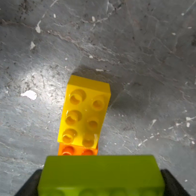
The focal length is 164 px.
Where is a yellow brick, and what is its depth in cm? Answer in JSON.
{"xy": [84, 112], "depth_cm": 12.1}
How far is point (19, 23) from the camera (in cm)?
11.6
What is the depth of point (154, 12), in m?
0.115
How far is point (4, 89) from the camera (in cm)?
13.4
